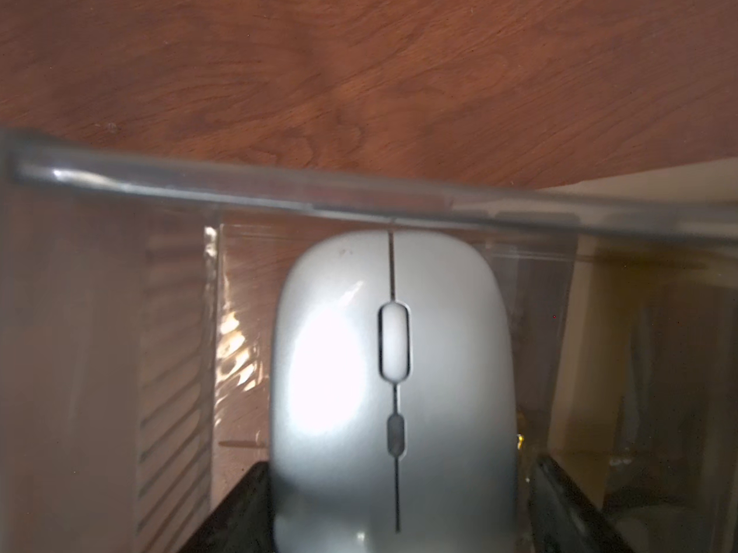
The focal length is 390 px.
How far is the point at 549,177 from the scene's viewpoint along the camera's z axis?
266 millimetres

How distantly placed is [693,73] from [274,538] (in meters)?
0.372

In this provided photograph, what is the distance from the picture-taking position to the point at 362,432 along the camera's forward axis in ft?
0.277

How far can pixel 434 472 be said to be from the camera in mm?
83

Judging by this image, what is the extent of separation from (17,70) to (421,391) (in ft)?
0.916

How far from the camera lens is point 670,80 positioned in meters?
0.264

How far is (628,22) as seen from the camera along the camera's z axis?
255 mm

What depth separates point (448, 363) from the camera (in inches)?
3.34

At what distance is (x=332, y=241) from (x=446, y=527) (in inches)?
2.51

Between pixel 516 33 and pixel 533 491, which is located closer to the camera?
pixel 533 491

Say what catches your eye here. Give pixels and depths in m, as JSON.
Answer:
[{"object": "slim silver mouse", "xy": [393, 375], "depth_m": 0.085}]

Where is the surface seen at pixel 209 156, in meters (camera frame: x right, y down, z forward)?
(-0.093, -0.067, 0.245)

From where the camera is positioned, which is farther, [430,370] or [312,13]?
[312,13]

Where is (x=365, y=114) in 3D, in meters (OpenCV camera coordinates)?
(-0.001, -0.097, 0.249)

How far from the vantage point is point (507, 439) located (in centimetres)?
8.6

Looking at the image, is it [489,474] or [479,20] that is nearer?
[489,474]

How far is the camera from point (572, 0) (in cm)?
25.0

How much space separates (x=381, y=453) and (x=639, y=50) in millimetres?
321
